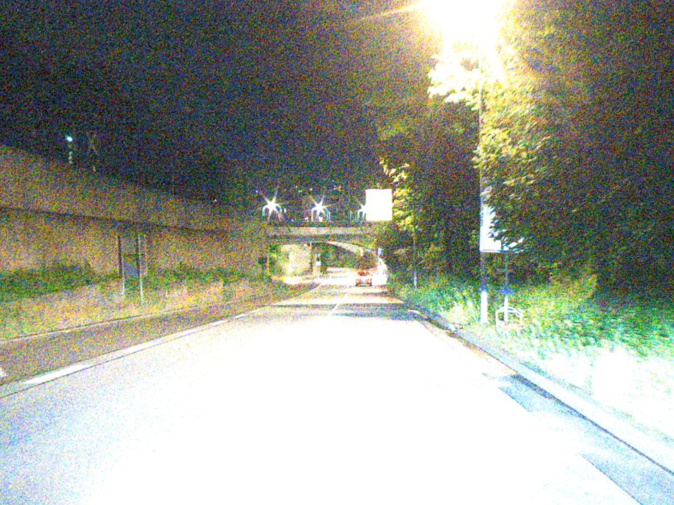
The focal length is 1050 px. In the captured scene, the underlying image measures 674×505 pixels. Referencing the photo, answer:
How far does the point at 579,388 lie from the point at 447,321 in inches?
773

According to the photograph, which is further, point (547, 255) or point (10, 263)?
point (10, 263)

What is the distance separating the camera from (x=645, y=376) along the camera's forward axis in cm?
1111

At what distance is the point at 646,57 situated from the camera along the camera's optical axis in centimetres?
1494

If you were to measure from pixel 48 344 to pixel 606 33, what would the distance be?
48.1 feet

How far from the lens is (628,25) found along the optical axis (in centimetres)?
1565

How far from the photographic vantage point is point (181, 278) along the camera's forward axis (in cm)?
5584

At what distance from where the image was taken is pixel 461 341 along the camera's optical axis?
80.1ft

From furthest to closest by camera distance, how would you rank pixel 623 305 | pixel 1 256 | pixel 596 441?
pixel 1 256
pixel 623 305
pixel 596 441

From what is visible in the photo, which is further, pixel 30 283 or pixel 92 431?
pixel 30 283

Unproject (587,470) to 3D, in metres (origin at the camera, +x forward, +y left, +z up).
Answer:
(8.32, -2.02, -1.68)

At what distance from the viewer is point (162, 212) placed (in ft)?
209

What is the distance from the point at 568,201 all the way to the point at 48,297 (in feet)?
63.1

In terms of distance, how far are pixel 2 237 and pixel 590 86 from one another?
72.4 feet

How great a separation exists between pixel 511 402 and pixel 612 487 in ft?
17.5

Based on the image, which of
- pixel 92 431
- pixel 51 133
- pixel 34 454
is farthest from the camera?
pixel 51 133

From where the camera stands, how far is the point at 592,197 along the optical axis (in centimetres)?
1802

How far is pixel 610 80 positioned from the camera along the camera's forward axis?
55.5 feet

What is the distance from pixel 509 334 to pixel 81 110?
5440cm

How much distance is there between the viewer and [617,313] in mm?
19276

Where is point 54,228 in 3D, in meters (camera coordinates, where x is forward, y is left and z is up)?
(40.23, 10.66, 0.85)

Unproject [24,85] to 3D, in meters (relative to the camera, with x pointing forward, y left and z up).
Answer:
(62.74, 18.30, 9.35)

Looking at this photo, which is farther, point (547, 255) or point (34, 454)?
point (547, 255)
